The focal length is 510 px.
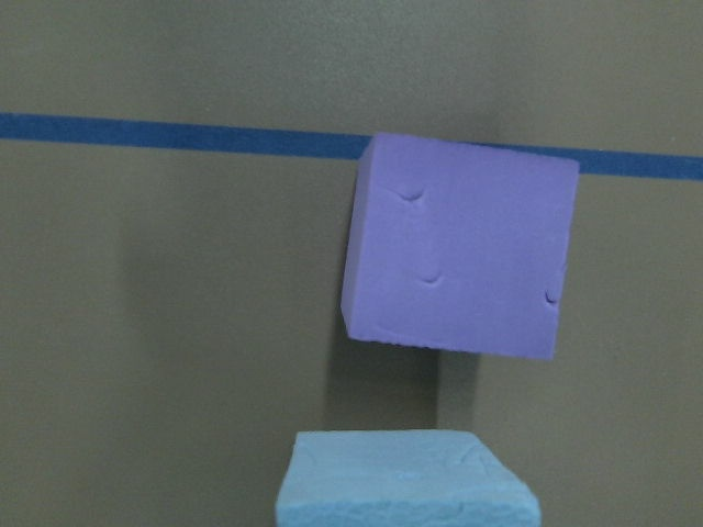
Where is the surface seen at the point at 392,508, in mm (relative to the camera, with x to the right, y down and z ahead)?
(9, 55, 113)

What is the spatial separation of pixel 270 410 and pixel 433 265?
99mm

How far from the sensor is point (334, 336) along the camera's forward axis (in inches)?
7.91

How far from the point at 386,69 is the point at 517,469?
171 mm

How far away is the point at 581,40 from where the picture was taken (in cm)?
20.2

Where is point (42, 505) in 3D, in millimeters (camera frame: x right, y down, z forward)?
(-120, 95, 195)

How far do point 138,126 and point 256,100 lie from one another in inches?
1.77

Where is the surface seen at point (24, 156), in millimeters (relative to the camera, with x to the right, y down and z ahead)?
(-122, -39, 188)

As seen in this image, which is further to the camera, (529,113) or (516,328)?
(529,113)

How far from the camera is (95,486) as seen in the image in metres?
0.197

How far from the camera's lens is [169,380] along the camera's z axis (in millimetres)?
197

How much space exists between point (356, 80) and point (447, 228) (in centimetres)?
8.5

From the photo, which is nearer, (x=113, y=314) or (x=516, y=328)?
(x=516, y=328)

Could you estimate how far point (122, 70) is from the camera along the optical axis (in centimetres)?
18.9

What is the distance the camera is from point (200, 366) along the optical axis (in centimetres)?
19.7

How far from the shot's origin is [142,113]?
7.49 inches

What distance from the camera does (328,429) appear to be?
20.3 cm

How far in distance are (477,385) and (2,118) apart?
0.209 m

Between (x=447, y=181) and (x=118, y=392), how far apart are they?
148 mm

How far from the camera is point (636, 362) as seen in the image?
0.212 metres
